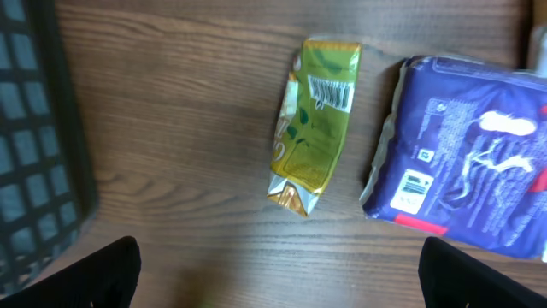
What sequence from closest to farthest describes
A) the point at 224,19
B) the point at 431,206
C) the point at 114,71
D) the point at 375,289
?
1. the point at 431,206
2. the point at 224,19
3. the point at 114,71
4. the point at 375,289

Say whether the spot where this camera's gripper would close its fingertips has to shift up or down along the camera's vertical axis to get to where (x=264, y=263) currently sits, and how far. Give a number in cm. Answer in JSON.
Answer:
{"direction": "down", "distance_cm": 8.6}

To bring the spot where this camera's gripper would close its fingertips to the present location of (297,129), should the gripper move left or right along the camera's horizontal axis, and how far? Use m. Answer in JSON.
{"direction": "right", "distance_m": 0.019}

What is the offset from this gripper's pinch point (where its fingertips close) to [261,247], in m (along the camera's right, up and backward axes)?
(-0.013, -0.067, -0.204)

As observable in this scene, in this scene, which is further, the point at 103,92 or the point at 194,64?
the point at 103,92

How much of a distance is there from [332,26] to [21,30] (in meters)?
0.251

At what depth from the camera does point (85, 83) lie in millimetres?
276

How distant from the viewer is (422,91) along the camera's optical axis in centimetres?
18.2

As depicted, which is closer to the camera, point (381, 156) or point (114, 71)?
point (381, 156)

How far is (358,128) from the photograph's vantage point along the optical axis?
24.9cm

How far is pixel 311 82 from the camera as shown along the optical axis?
198mm

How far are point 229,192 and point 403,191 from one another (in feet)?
0.538

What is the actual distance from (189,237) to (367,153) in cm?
20.9

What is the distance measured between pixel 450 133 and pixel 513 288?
0.143 m

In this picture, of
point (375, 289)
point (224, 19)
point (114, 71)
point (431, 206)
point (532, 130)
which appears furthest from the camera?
point (375, 289)

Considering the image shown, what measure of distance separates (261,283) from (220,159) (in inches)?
5.91

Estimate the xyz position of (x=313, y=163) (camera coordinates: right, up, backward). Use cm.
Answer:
(2.9, -0.7, -21.0)

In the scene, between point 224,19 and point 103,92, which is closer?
point 224,19

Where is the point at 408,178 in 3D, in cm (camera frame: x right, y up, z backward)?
(9.7, -1.7, -20.0)

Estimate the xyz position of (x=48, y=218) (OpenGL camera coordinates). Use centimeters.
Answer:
(-19.6, -5.6, -23.8)

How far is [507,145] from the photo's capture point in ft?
0.570

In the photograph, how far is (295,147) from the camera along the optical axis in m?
0.218

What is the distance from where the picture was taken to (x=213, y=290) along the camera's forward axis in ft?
1.067

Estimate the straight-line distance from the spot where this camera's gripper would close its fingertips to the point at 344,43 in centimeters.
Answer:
14.0

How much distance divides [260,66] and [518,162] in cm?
20.1

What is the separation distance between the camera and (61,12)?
259 mm

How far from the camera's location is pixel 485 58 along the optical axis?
0.220 meters
